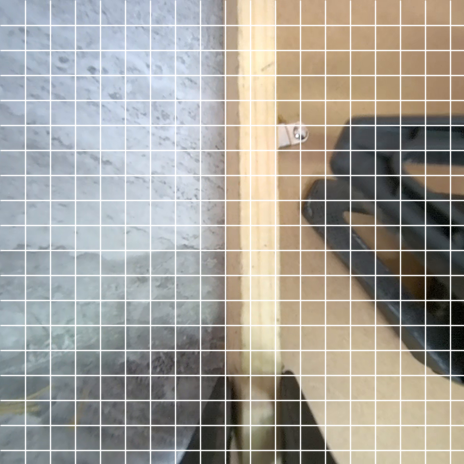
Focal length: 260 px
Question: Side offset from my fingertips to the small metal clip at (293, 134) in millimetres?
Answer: 16 millimeters to the right

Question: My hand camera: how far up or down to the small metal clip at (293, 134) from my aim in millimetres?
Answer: 76 millimeters up

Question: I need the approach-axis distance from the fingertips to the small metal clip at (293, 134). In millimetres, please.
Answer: 46 millimeters

